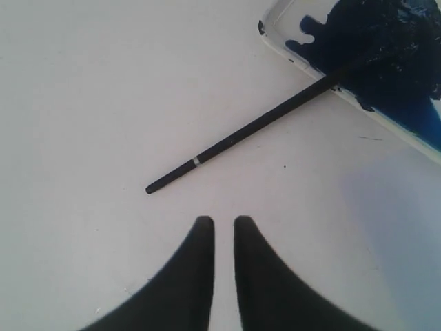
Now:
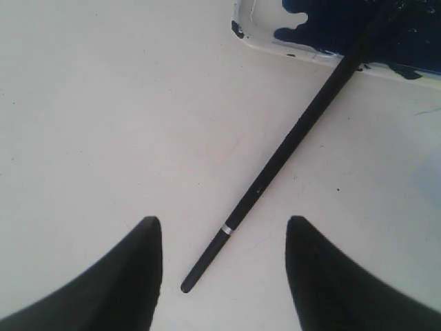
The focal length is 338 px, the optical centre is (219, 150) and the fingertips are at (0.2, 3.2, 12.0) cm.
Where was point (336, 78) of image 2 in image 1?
[314, 88]
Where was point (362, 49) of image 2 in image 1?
[340, 76]
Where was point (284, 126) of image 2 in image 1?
[264, 109]
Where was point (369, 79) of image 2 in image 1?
[337, 100]
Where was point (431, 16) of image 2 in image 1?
[398, 72]
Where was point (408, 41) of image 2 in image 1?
[375, 83]
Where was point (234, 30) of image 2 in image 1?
[259, 27]
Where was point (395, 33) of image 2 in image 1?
[368, 74]
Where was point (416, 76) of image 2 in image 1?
[370, 109]
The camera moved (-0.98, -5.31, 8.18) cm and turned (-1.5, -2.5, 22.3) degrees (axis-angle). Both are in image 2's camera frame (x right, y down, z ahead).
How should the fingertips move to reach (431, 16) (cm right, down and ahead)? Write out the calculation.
Match in image 1: (398, 72)
Lens distortion: small
Corrected for the turn = (398, 72) rotated by (1.5, 2.5, -22.3) degrees = (372, -6)
Disparity in x = 372 - 431 = -59 px
Pixels from centre = 372 - 219 = 153 px
Depth = (focal length * move right - pixels from centre * move ahead) / disparity = (338 * (-0.98) - 153 * 8.18) / (-59) = (-331.24 - 1251.54) / (-59) = -1582.78 / (-59) = 26.8 cm
Right of the camera ≈ 16.6 cm
Down from the camera ≈ -10.5 cm
Offset = (right, down, depth) - fingertips = (16.6, -10.5, 26.8) - (0.2, 3.2, 12.0) = (16.4, -13.7, 14.8) cm
Between the fingers? no
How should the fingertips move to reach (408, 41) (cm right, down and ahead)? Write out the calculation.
Match in image 1: (375, 83)
Lens distortion: small
Corrected for the turn = (375, 83) rotated by (1.5, 2.5, -22.3) degrees = (354, 14)
Disparity in x = 354 - 408 = -54 px
Pixels from centre = 354 - 219 = 135 px
Depth = (focal length * move right - pixels from centre * move ahead) / disparity = (338 * (-0.98) - 135 * 8.18) / (-54) = (-331.24 - 1104.3) / (-54) = -1435.54 / (-54) = 26.6 cm
Right of the camera ≈ 14.7 cm
Down from the camera ≈ -8.4 cm
Offset = (right, down, depth) - fingertips = (14.7, -8.4, 26.6) - (0.2, 3.2, 12.0) = (14.5, -11.6, 14.6) cm
Between the fingers? no
